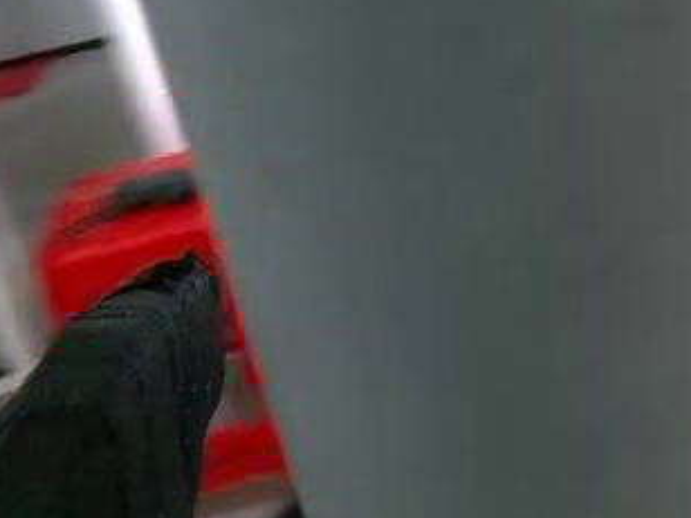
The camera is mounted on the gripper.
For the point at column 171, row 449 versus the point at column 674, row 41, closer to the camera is the point at column 674, row 41.
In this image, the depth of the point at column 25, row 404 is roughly 3.0 inches.
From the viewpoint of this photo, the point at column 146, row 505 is 3.1 inches away.
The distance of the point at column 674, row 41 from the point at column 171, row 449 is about 2.4 inches.
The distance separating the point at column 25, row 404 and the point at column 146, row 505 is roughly 0.5 inches.
